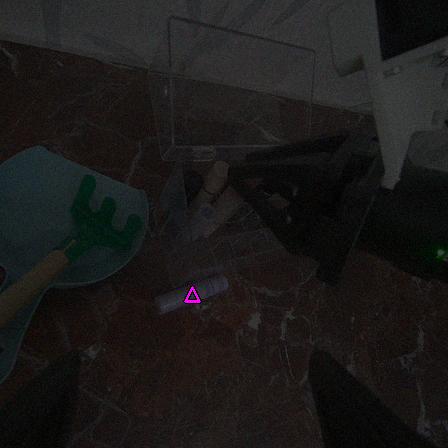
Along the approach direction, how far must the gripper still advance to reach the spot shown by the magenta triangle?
Close to 0.136 metres.
